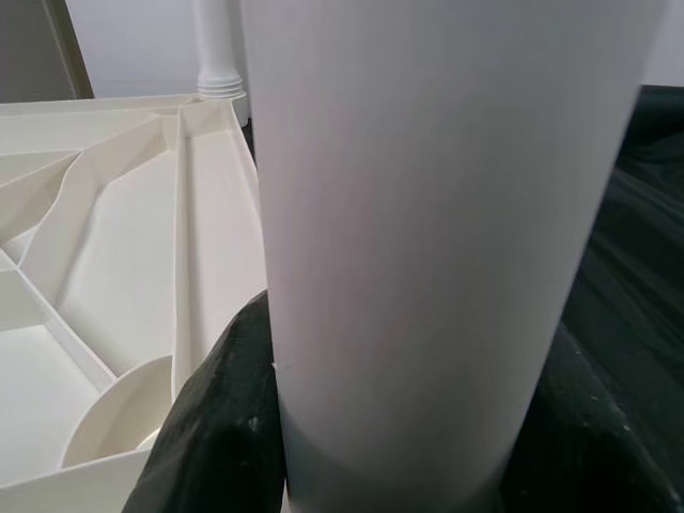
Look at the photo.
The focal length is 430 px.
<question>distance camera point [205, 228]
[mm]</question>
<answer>Estimated at 246 mm.</answer>
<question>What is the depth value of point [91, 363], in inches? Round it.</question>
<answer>I'd say 6 in.</answer>
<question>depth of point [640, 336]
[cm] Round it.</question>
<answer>Roughly 19 cm from the viewpoint.</answer>
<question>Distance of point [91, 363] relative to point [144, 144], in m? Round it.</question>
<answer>Close to 0.26 m.</answer>
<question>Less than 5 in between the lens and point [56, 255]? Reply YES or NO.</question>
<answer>NO.</answer>
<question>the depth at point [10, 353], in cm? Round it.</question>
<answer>I'd estimate 16 cm.</answer>
